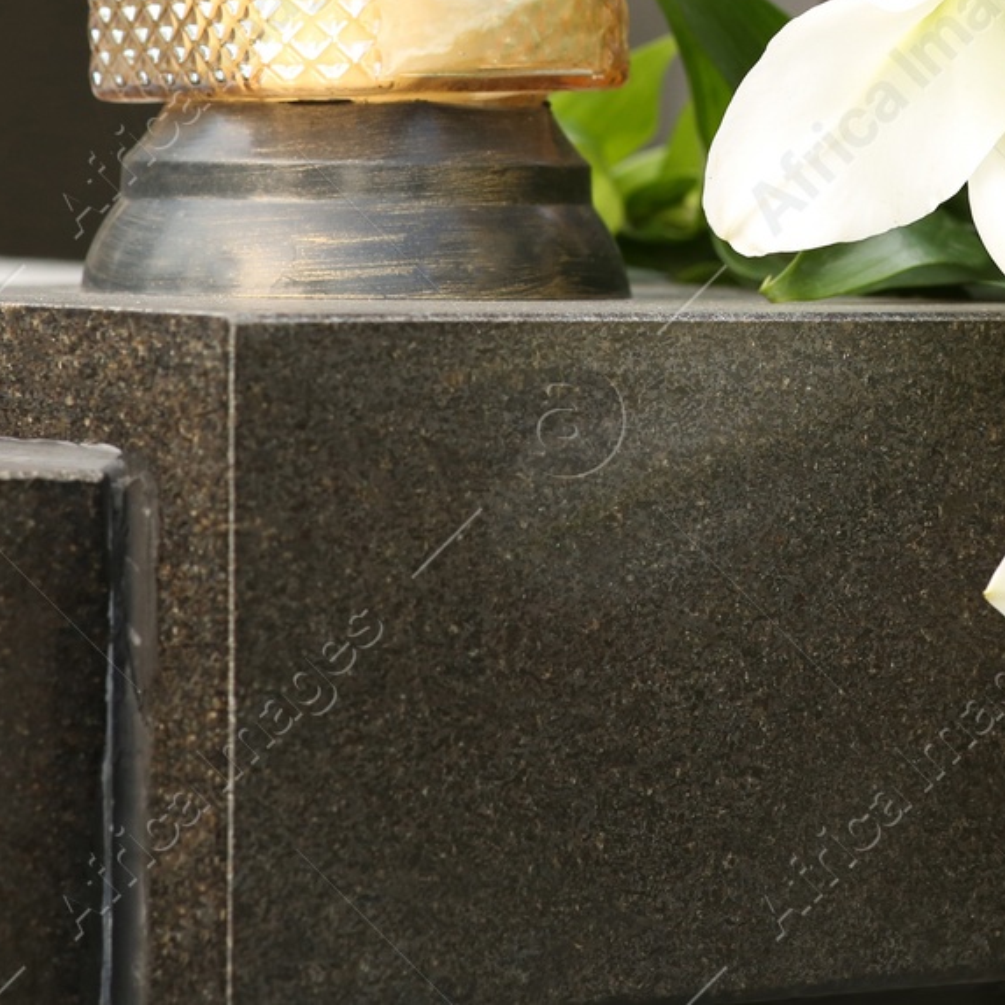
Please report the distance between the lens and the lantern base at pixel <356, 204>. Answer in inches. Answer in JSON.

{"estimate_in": 44}

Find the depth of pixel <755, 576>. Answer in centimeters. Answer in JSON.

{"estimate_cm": 109}

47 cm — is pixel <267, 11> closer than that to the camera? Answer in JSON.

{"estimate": false}

